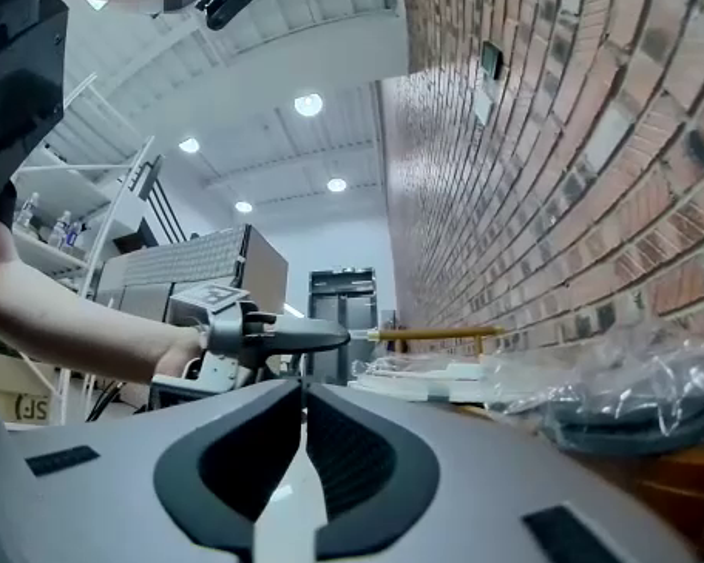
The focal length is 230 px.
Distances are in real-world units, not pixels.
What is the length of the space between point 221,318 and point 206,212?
7331 millimetres

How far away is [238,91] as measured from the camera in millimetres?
1314

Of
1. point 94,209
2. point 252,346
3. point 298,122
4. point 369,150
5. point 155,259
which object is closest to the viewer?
point 252,346

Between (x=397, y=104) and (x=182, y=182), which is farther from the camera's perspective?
(x=182, y=182)

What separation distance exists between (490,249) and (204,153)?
689.3 centimetres

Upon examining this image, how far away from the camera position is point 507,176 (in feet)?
1.92

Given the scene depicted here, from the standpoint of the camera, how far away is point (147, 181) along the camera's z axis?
2925 mm

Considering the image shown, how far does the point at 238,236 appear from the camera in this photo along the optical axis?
1.77m

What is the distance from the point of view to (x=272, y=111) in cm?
426.9

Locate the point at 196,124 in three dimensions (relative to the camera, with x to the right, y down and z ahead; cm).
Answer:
(-129.0, -137.2, 145.7)

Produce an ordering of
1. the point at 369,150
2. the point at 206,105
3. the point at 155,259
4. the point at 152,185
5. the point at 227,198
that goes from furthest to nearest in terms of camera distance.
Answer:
the point at 227,198
the point at 369,150
the point at 152,185
the point at 155,259
the point at 206,105

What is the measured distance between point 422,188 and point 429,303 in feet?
2.98

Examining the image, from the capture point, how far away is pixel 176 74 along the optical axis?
1204mm

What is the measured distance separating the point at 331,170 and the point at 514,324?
21.626 ft

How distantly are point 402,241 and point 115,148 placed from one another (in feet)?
11.86

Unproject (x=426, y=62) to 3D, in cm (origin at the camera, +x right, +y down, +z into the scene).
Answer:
(43.9, -110.0, 90.8)

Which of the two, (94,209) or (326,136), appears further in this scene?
(326,136)

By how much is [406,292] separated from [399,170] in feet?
5.79

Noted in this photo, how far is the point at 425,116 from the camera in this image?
1.24 m

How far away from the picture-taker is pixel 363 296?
637.9 centimetres

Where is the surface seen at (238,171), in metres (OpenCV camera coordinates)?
(-3.260, -3.251, 5.842)

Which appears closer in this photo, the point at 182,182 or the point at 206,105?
the point at 206,105

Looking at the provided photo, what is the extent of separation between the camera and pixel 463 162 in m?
0.87
